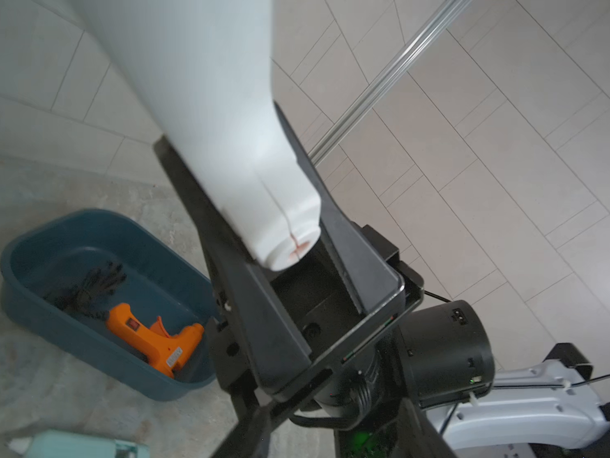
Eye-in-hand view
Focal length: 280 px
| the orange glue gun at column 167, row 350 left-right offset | Left 22.1 cm. |
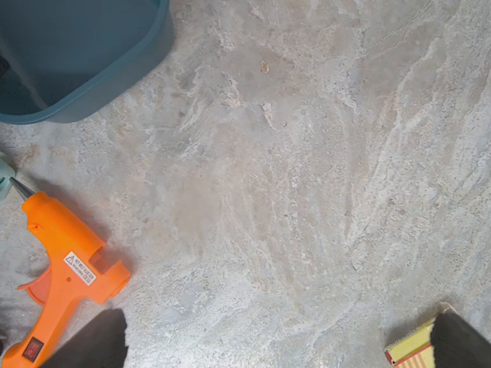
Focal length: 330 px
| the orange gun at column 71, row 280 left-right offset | Left 17.0 cm. |
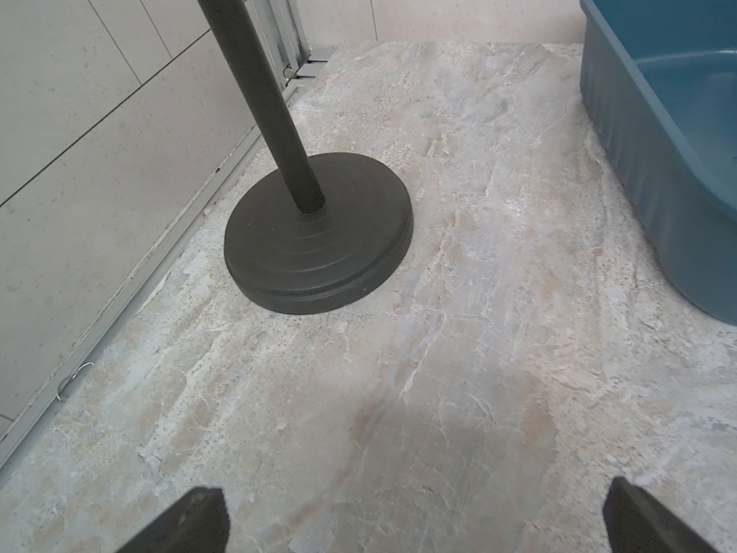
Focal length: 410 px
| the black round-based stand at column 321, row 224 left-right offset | Left 5.3 cm. |
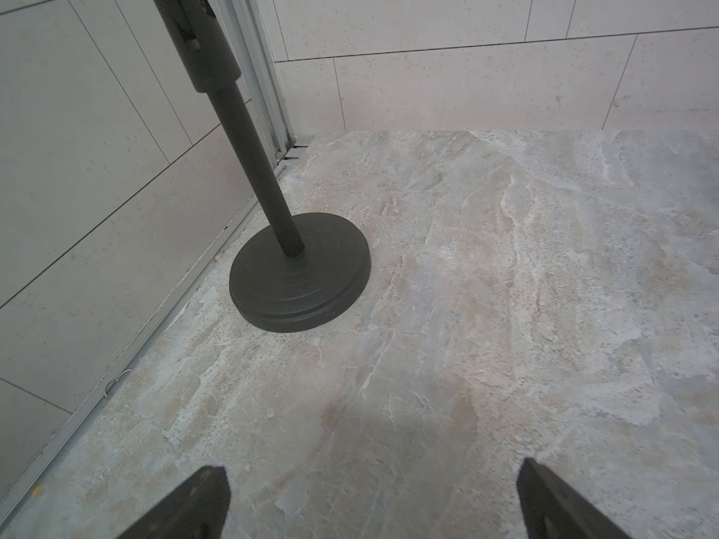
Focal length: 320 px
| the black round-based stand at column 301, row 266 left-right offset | Left 5.4 cm. |
